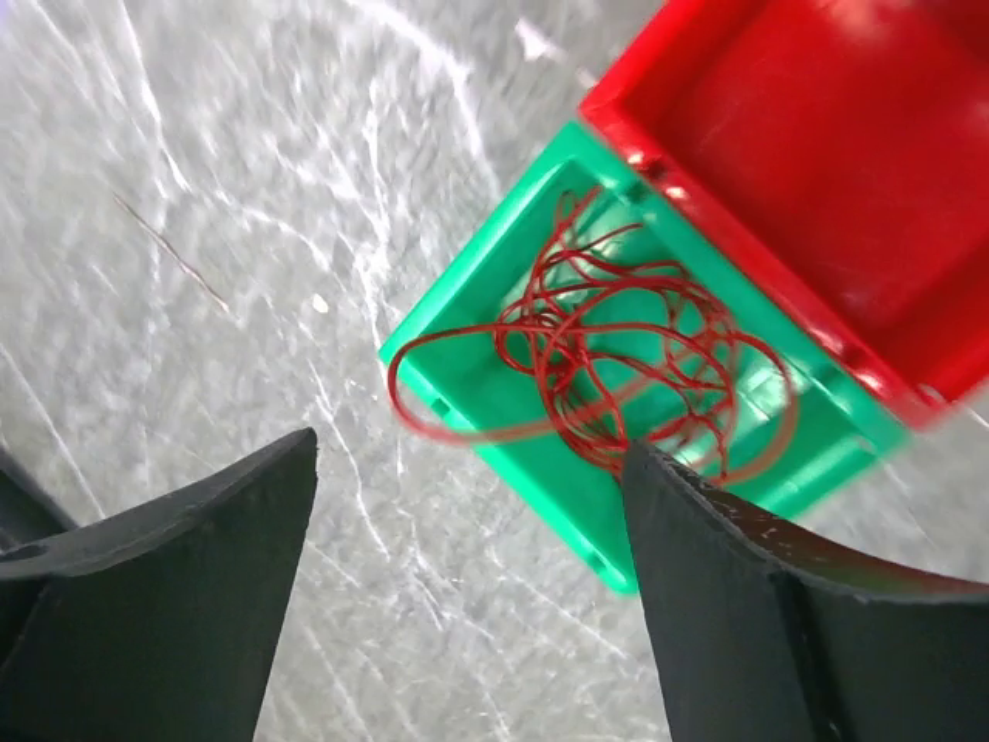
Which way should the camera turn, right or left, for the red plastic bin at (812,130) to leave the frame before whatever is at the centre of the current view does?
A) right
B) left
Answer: B
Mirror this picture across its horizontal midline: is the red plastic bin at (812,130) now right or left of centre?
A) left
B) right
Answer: B
